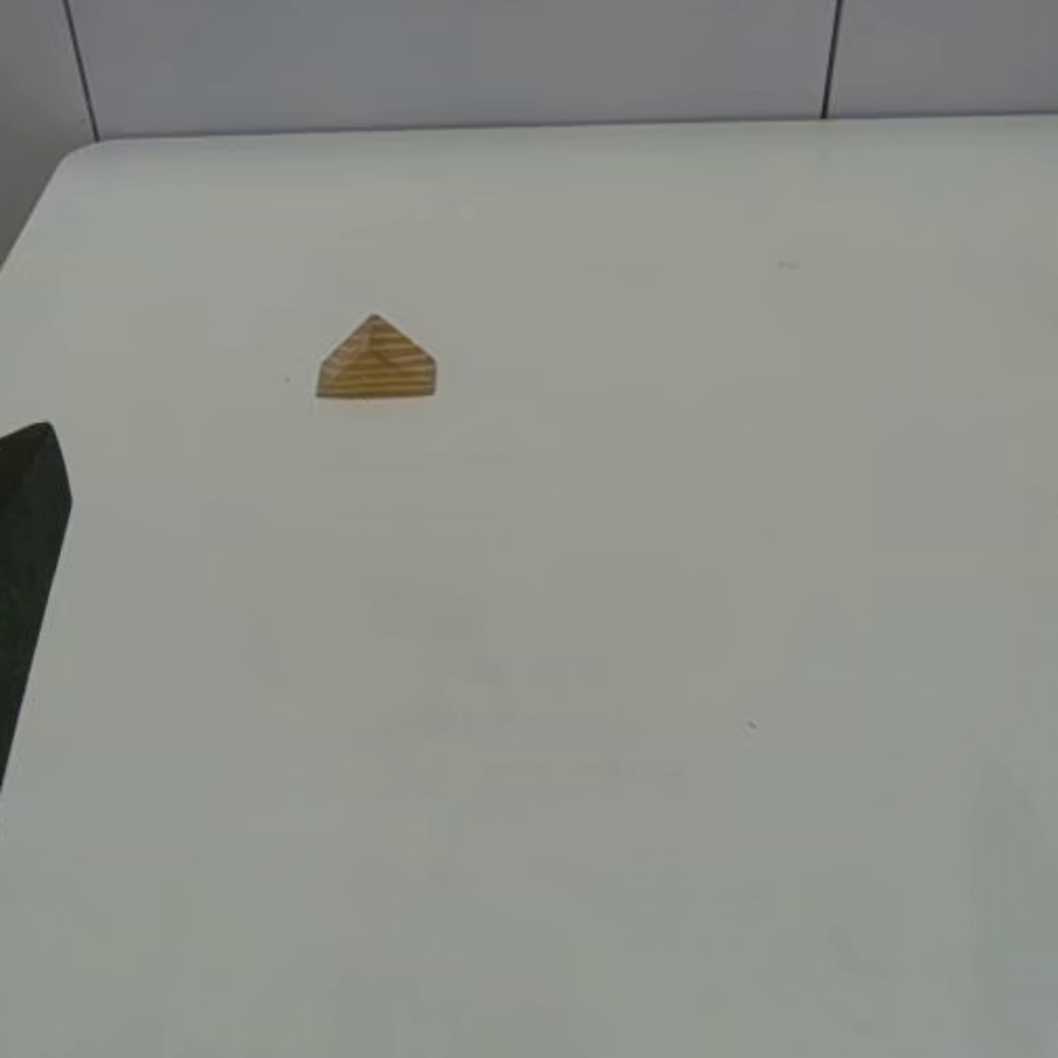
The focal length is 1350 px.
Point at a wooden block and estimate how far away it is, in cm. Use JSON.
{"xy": [375, 369], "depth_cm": 55.5}
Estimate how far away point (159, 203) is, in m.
0.67
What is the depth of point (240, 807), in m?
0.39
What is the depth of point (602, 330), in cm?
57.8
